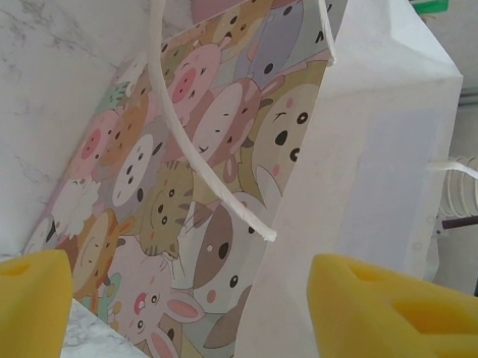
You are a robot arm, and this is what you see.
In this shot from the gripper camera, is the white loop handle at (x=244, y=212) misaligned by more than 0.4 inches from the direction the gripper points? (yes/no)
yes

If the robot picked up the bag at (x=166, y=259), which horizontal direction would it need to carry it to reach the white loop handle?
right

